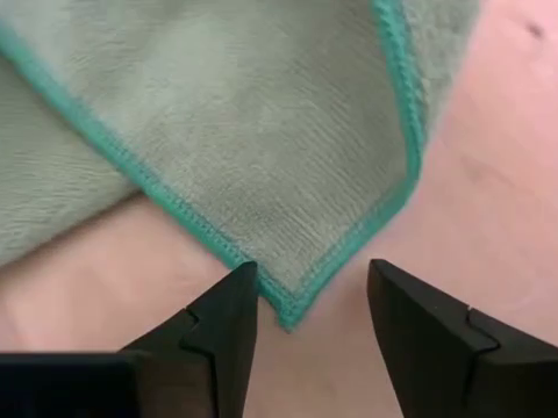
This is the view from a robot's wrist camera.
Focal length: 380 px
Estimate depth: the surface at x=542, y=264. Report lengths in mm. around 125 mm
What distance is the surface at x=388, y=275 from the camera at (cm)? around 9.3 cm
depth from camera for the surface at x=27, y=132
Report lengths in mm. around 117 mm
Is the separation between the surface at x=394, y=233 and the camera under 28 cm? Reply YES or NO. YES
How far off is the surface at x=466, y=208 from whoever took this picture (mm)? around 128 mm
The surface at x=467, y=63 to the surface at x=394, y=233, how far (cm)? around 7.4 cm
